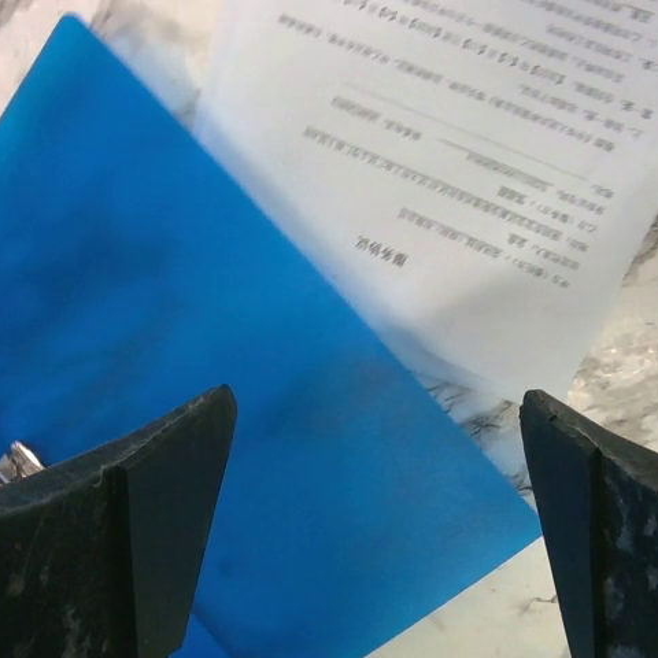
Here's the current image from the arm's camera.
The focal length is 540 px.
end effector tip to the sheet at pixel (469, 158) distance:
142 mm
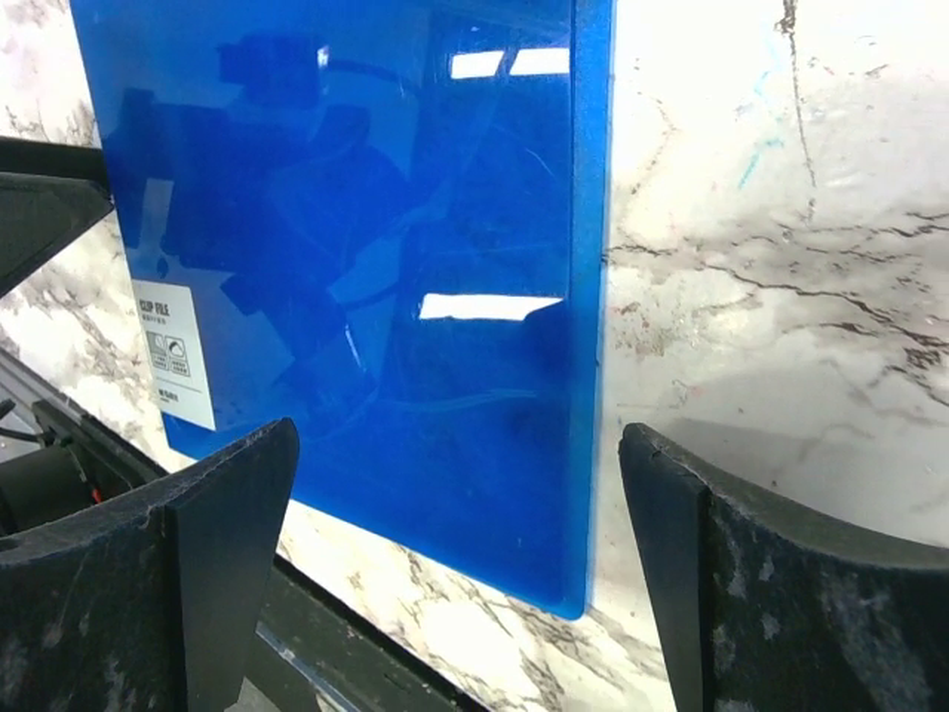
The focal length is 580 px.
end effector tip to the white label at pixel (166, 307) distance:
194 mm
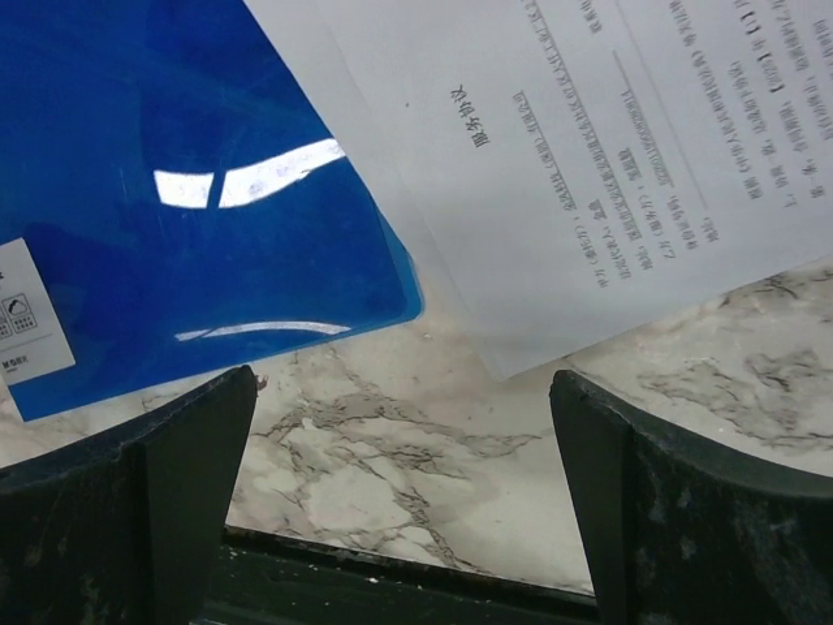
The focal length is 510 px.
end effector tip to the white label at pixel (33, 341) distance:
252 mm
